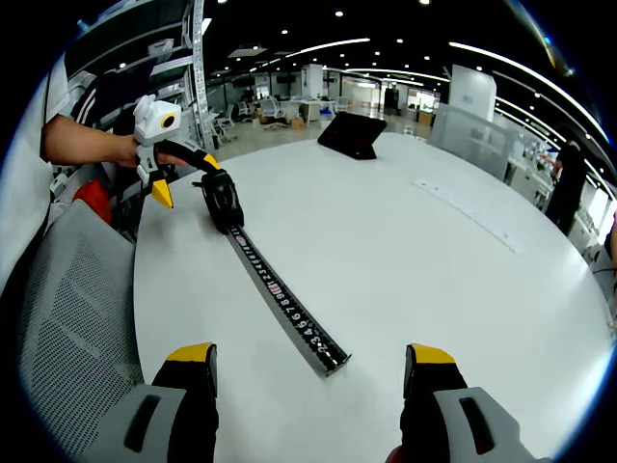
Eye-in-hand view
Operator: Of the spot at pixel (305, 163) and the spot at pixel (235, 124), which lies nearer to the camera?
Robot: spot at pixel (305, 163)
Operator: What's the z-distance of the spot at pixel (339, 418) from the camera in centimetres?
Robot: 12.2
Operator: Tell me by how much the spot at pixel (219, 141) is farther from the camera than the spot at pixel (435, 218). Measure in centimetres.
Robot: 311.8
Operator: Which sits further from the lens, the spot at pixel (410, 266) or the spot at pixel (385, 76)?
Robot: spot at pixel (385, 76)
